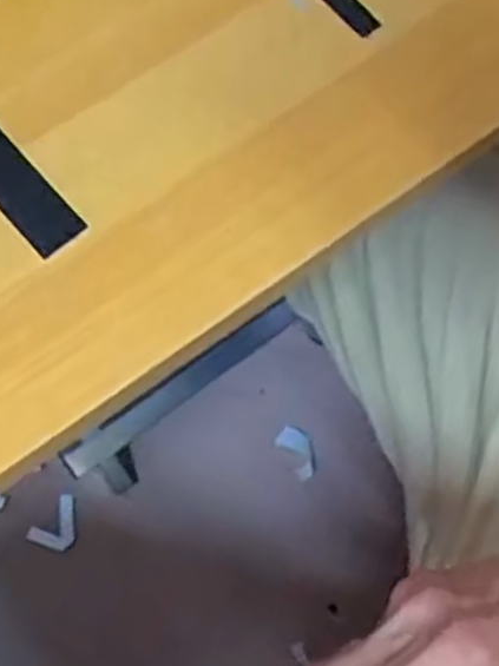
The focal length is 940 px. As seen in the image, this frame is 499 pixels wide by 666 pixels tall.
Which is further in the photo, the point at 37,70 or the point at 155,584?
the point at 155,584

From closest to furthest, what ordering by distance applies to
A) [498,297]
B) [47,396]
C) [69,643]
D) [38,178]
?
[47,396] → [38,178] → [498,297] → [69,643]

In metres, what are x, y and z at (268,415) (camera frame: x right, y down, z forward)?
(0.016, 0.071, 0.800)

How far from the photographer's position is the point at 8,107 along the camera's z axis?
1.116 feet

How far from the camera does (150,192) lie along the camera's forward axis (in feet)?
1.079

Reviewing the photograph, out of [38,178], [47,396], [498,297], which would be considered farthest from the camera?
[498,297]

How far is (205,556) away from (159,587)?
0.150 feet

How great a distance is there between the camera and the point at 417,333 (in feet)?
1.376

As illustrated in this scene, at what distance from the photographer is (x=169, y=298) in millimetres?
312

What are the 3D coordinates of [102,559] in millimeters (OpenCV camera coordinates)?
(-123, 189, 773)

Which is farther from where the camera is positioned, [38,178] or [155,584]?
[155,584]

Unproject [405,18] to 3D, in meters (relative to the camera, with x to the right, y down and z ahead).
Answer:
(0.058, -0.118, 0.360)

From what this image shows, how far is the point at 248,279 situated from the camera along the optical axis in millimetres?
314

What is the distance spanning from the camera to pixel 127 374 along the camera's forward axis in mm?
301

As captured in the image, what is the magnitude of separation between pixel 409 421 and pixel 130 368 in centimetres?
17.9

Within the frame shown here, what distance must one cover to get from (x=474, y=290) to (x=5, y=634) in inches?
20.52

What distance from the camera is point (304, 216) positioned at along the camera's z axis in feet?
1.062

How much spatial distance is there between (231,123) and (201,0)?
0.059m

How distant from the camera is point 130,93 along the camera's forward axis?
0.349m

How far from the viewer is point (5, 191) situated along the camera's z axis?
0.327 m

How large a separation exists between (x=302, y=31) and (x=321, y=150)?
0.052m

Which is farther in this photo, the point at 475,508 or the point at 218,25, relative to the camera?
the point at 475,508

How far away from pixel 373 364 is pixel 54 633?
440mm
